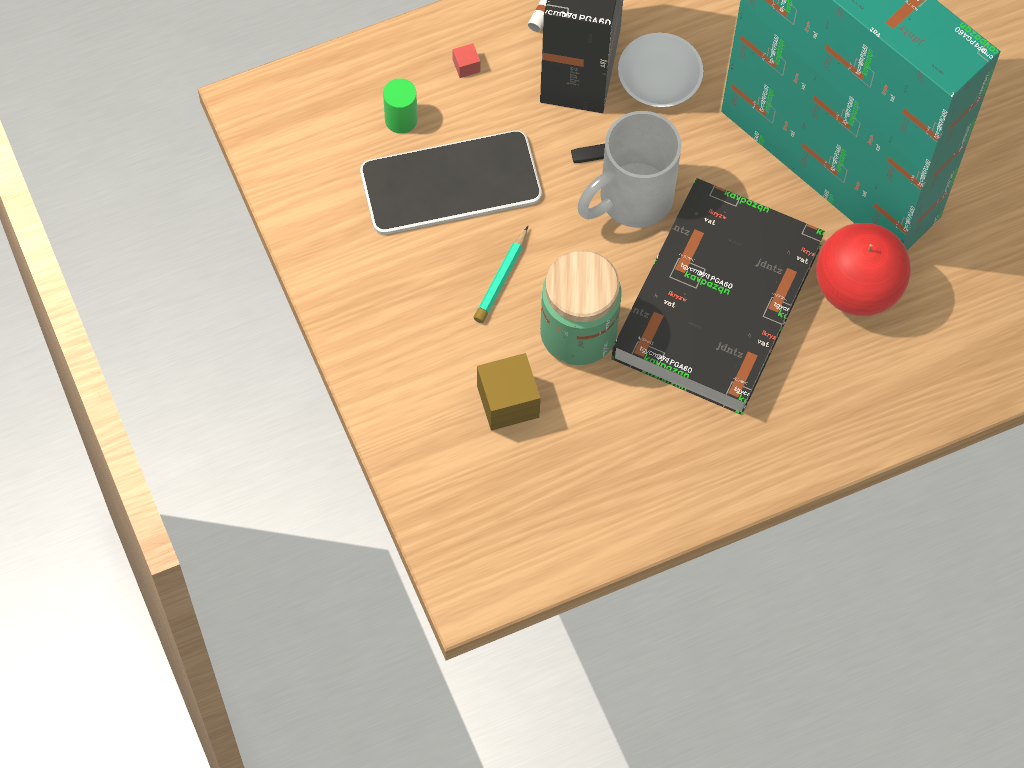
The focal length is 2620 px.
Question: The pencil at column 500, row 278 and the block at column 466, row 60: distance?
A. 0.2 meters
B. 0.1 meters
Answer: A

Question: From the camera, how far is the book at column 718, row 296?
A. 1.2 meters
B. 9.5 meters
C. 4.7 meters
D. 2.3 meters
Answer: D

Question: Estimate the distance between the camera and the point at column 911, row 41.
A. 2.1 meters
B. 1.3 meters
C. 0.8 meters
D. 3.4 meters
Answer: A

Question: How much is the distance from the cylinder at column 400, row 105 to the book at column 718, row 296?
A. 0.7 meters
B. 0.3 meters
C. 0.5 meters
D. 1.1 meters
Answer: B

